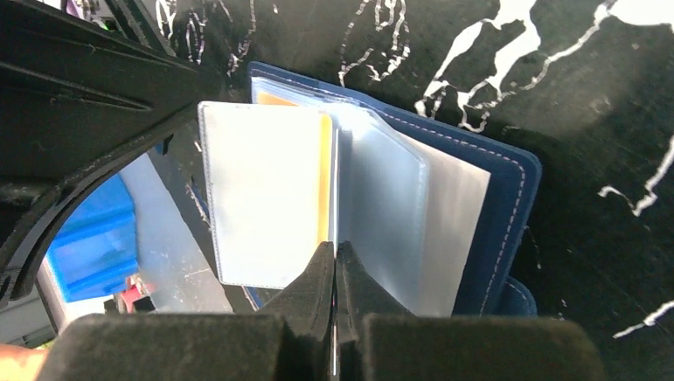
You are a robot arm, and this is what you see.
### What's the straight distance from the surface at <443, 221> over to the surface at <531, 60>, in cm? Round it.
Roughly 6 centimeters.

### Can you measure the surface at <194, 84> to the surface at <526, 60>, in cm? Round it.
Roughly 13 centimeters.

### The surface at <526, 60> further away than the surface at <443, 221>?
No.

